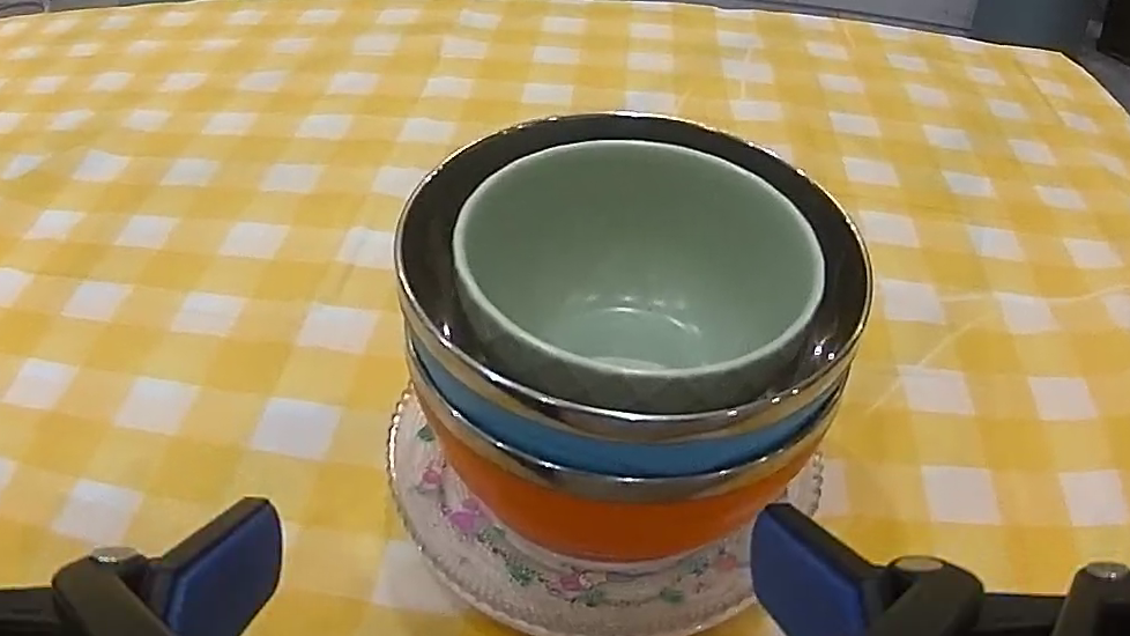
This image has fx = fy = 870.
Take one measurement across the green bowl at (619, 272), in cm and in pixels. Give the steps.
Physical size ≈ 9.3 cm
Edges: (453, 254), (819, 296)
Size in the image = sqrt((819 - 453)^2 + (296 - 254)^2) = 368 px
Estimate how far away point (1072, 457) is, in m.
0.300
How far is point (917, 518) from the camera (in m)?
0.285
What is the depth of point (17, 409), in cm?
32.1
